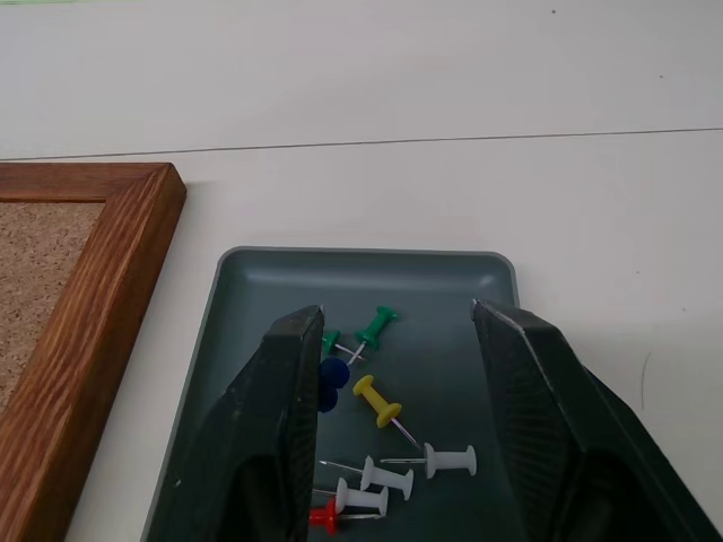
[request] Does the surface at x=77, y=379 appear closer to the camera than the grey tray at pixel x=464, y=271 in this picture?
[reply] Yes.
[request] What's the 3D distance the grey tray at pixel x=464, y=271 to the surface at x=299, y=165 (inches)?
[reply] 3.4 in.
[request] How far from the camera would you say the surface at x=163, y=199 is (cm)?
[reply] 16.2 cm.
